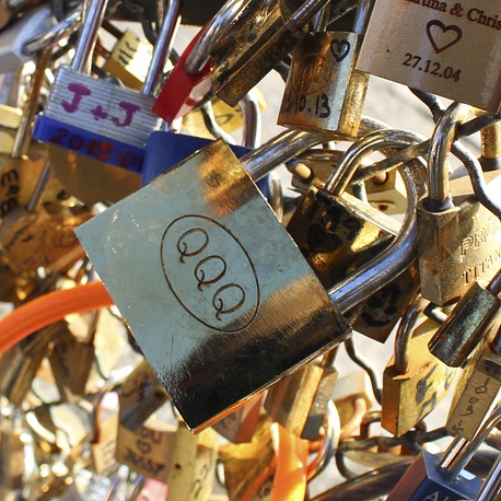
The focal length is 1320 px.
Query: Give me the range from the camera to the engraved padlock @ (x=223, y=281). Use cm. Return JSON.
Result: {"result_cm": 32}
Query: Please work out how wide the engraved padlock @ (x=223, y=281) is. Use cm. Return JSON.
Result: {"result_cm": 6}
